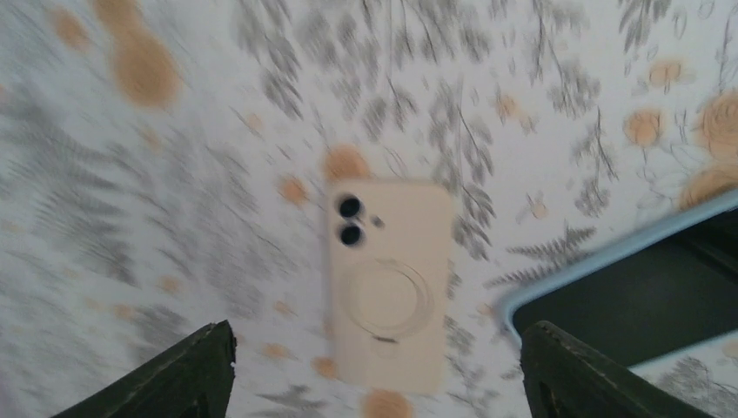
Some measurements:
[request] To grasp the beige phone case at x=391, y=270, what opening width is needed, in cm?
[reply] 7.7 centimetres
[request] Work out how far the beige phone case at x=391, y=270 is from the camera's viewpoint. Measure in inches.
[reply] 9.7 inches
